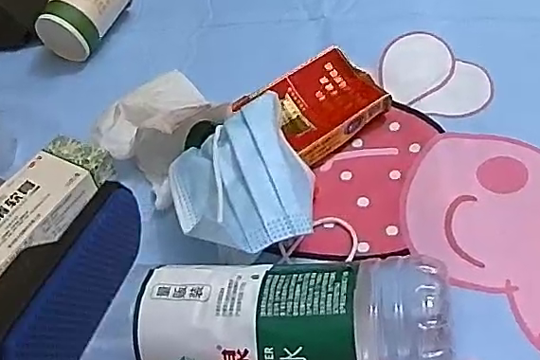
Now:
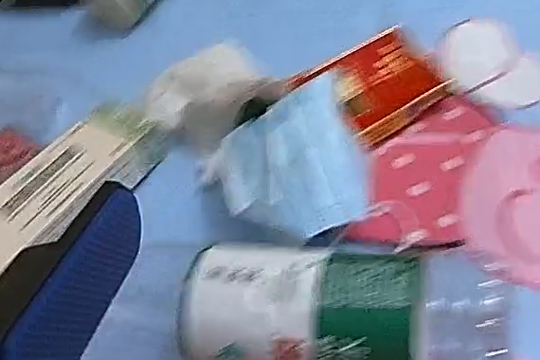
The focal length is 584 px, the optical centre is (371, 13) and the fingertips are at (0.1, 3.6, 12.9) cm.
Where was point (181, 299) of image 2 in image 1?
[134, 319]
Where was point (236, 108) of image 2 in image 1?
[183, 133]
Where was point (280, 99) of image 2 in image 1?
[226, 120]
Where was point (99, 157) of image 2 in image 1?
[57, 188]
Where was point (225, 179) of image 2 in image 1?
[177, 201]
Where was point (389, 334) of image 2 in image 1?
[332, 342]
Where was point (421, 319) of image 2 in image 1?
[366, 326]
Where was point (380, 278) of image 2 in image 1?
[318, 287]
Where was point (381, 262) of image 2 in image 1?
[319, 272]
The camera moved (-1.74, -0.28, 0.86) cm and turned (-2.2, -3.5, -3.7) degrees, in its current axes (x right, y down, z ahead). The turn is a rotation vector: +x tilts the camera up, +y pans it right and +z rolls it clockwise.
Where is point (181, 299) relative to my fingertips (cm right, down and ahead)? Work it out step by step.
Same point in image 1: (134, 319)
Lens distortion: too large to triangulate
Depth ≈ 20.9 cm
Right of the camera ≈ -7.8 cm
Down from the camera ≈ 11.7 cm
Offset = (right, down, depth) − fingertips = (-7.8, 11.7, 20.9) − (0.1, 3.6, 12.9) = (-7.9, 8.1, 8.0) cm
If I closed now, would that point be between the fingertips? no
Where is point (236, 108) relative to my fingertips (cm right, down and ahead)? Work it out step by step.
Same point in image 1: (183, 133)
Lens distortion: too large to triangulate
Depth ≈ 32.9 cm
Right of the camera ≈ -7.8 cm
Down from the camera ≈ 5.5 cm
Offset = (right, down, depth) − fingertips = (-7.8, 5.5, 32.9) − (0.1, 3.6, 12.9) = (-7.9, 1.9, 20.0) cm
If I closed now, would that point be between the fingertips? no
